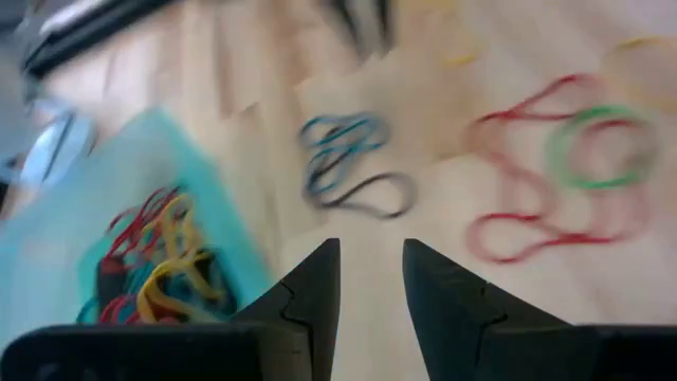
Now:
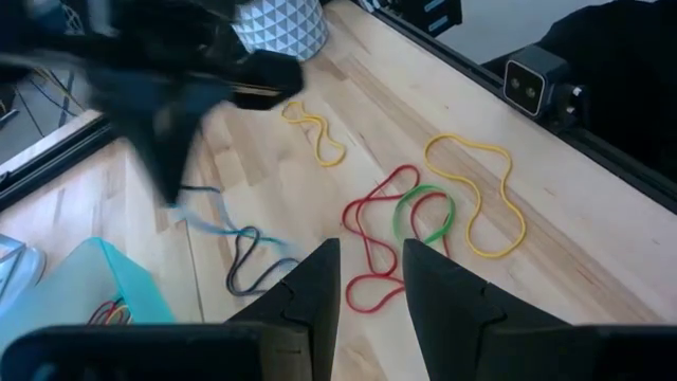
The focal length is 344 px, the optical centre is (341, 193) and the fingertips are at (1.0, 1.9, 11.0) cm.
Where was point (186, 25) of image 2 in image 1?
out of view
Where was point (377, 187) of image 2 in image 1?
[527, 100]
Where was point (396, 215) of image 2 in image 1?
[555, 142]
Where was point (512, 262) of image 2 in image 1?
out of view
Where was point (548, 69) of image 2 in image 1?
out of view
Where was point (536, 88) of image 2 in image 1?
out of view
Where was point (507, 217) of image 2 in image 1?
out of view
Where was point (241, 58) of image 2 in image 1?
out of view
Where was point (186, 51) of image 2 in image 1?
out of view
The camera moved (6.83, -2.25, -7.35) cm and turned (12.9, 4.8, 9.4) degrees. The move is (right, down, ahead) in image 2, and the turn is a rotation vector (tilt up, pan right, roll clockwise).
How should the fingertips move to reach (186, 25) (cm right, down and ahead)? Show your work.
Same point in image 1: out of view, so can't triangulate
Depth ~ 19.2 cm
Right of the camera ~ -8.8 cm
Down from the camera ~ -9.5 cm
Offset = (right, down, depth) - fingertips = (-8.8, -9.5, 19.2) - (1.0, 1.9, 11.0) = (-9.8, -11.4, 8.2) cm
If I closed now, would that point be between the fingertips? no
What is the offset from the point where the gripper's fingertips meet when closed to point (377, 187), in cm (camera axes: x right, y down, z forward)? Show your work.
Same point in image 1: (527, 100)
Lens distortion: small
Corrected for the turn = (527, 100) rotated by (-12.9, -4.8, -9.4) degrees = (475, 157)
Shift in x = 475 - 377 = 98 px
Pixels from centre = 475 - 341 = 134 px
Depth = (focal length * move right - pixels from centre * move ahead) / shift = (344 * 6.83 - 134 * (-7.35)) / 98 = (2349.52 - (-984.9)) / 98 = 3334.42 / 98 = 34.0 cm
Right of the camera = (x - centre x) * depth / focal length = (377 - 341) * 34.0 / 344 = 3.6 cm
Down from the camera = (y - centre y) * depth / focal length = (187 - 193) * 34.0 / 344 = -0.6 cm
Offset = (right, down, depth) - fingertips = (3.6, -0.6, 34.0) - (1.0, 1.9, 11.0) = (2.6, -2.5, 23.0) cm
If I closed now, would that point be between the fingertips? no
